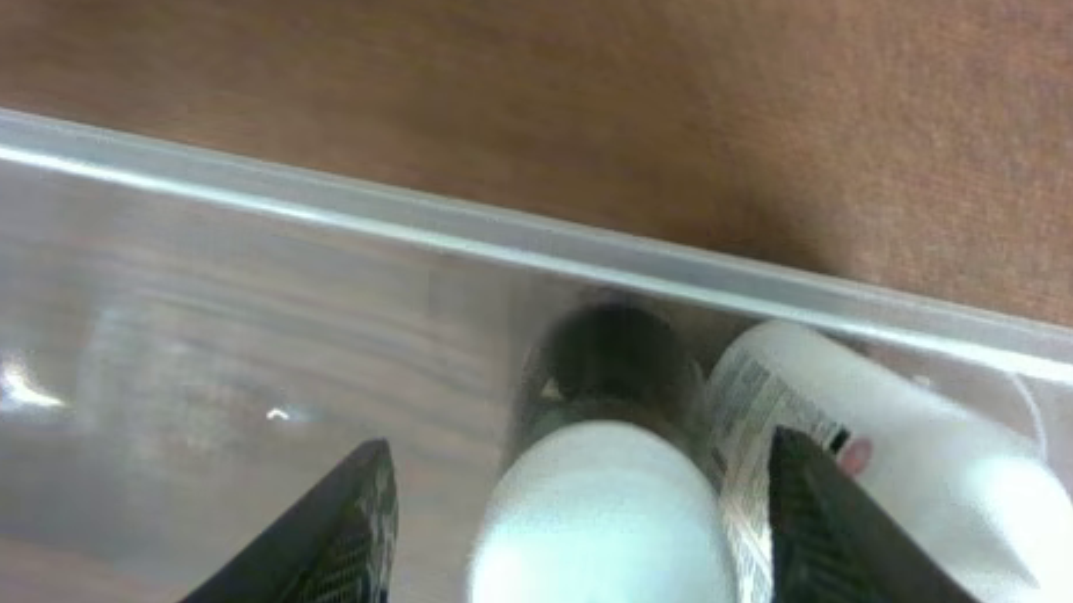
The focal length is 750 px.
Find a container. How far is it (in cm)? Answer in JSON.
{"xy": [133, 316], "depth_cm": 20.7}
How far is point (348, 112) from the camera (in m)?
0.20
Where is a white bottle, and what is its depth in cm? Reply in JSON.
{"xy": [942, 465], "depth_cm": 9.7}
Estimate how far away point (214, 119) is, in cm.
20.5
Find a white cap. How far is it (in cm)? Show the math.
Position in the image: (601, 546)
Endpoints: (483, 524), (721, 524)
Size in the image = 721 − 483 = 238 px
True size ≈ 2.7 cm
Depth = focal length × true size / size in the image = 750 × 2.7 / 238 = 8.5 cm
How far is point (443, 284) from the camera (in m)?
0.20
